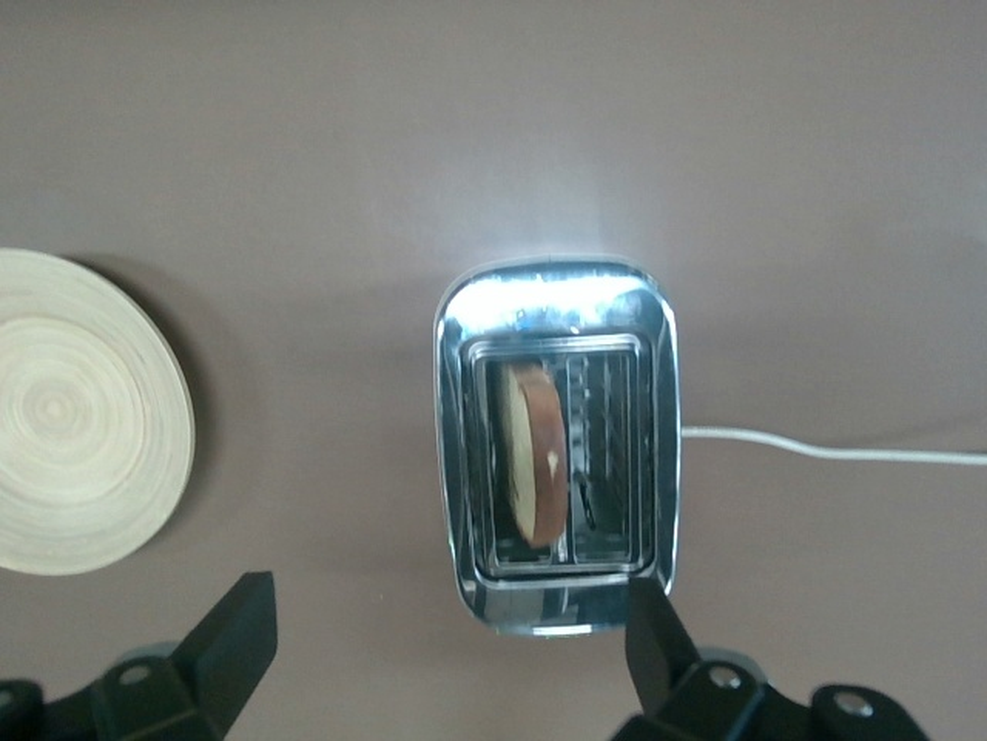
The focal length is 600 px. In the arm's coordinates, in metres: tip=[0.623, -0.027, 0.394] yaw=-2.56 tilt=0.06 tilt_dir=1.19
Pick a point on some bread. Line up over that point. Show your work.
Bread: pixel (535, 459)
Spot straight below the gripper: (493, 416)
Error right in the image ~ 0.026 m
Error up in the image ~ -0.012 m
Image right, in the arm's axes = (cos(yaw), sin(yaw)) = (cos(-2.56), sin(-2.56)) = (-0.836, -0.549)
Image up, in the arm's axes = (-sin(yaw), cos(yaw)) = (0.549, -0.836)
Move = error right * image right + error up * image up = 0.026 * (-0.836, -0.549) + (-0.012) * (0.549, -0.836) = (-0.028, -0.004) m
Goal = tip + move = (0.623, -0.027) + (-0.028, -0.004) = (0.595, -0.031) m
Distance to move = sqrt((-0.028)**2 + (-0.004)**2) = 0.028 m
Lined up already (within 0.02 m)? 0.028 >= 0.02, so no
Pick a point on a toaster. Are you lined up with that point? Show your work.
Toaster: pixel (532, 599)
Spot straight below the gripper: (493, 416)
Error right in the image ~ 0.025 m
Error up in the image ~ -0.124 m
Image right, in the arm's axes = (cos(yaw), sin(yaw)) = (cos(-2.56), sin(-2.56)) = (-0.836, -0.549)
Image up, in the arm's axes = (-sin(yaw), cos(yaw)) = (0.549, -0.836)
Move = error right * image right + error up * image up = 0.025 * (-0.836, -0.549) + (-0.124) * (0.549, -0.836) = (-0.089, 0.090) m
Goal = tip + move = (0.623, -0.027) + (-0.089, 0.090) = (0.534, 0.063) m
Distance to move = sqrt((-0.089)**2 + 0.090**2) = 0.127 m
Lined up (within 0.02 m)? 0.127 >= 0.02, so no
